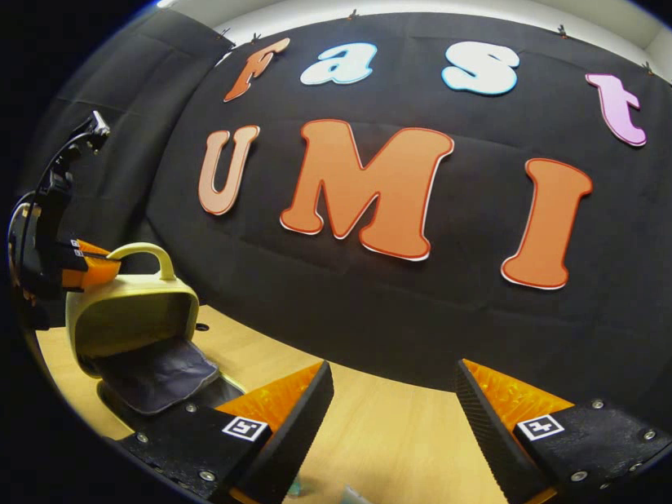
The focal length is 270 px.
### Check whether the distance from the camera to the wooden table at (x=389, y=437) is below 900 millimeters.
[A] Yes
[B] No
A

### Say the depth of the point at (x=297, y=275).
[A] 1151 millimeters
[B] 361 millimeters
[C] 2055 millimeters
[D] 644 millimeters
D

### Depth to the point at (x=505, y=88), please.
[A] 156 millimeters
[B] 246 millimeters
[C] 390 millimeters
C

